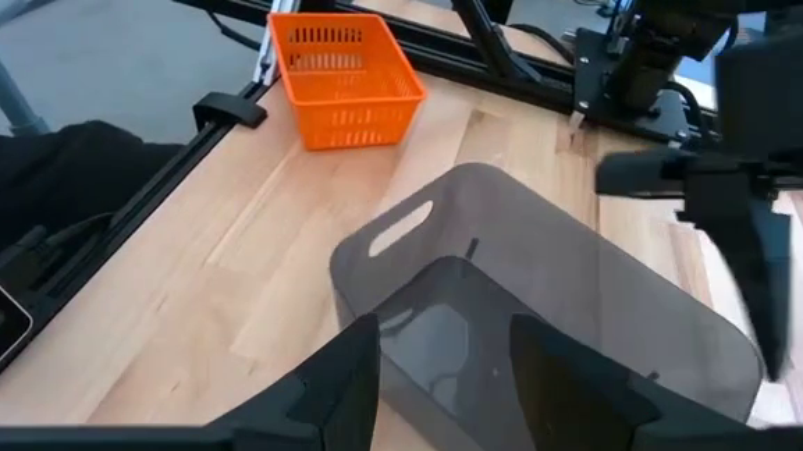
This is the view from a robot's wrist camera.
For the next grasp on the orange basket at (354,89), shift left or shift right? left
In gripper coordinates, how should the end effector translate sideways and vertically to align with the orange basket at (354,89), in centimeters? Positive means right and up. -6.8, 5.1
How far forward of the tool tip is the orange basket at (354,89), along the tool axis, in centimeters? 39.7
